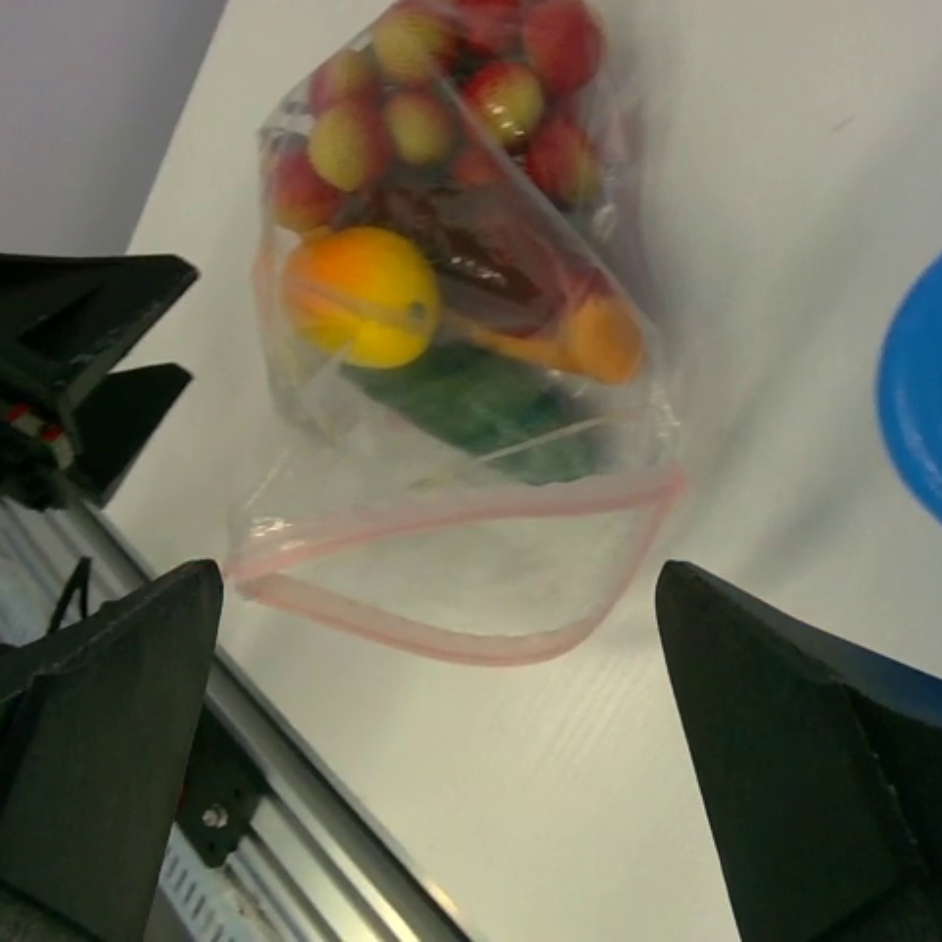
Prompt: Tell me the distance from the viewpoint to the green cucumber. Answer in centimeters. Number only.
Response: 33.7

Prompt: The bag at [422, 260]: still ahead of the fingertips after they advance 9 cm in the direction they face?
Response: Yep.

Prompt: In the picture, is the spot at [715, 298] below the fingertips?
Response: Nope.

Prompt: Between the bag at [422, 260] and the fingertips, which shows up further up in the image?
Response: The bag at [422, 260].

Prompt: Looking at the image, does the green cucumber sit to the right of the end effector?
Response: Yep.

